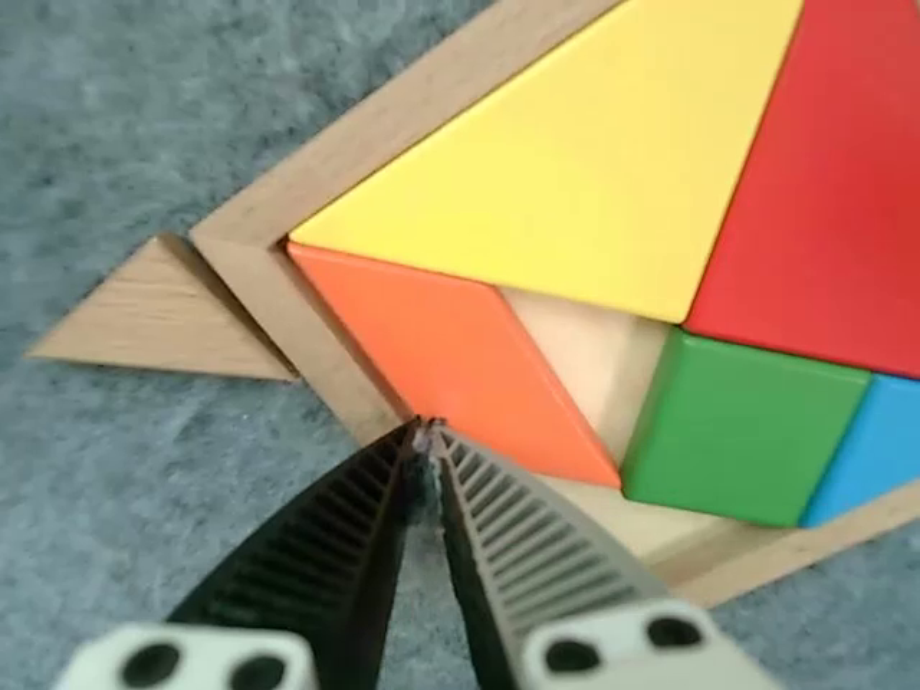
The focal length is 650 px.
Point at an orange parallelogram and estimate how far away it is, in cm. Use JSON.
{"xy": [460, 361], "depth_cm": 11.9}
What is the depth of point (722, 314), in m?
0.111
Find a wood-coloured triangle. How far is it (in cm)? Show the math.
Pixel: (166, 315)
Edge pixels: (162, 370), (174, 238)
Size in the image = √((174 - 162)² + (370 - 238)²) = 133 px
Physical size ≈ 2.4 cm
Distance from the camera = focal length · physical size / size in the image = 650 · 2.4 / 133 = 11.7 cm
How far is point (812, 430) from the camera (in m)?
0.118
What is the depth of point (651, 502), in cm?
12.6
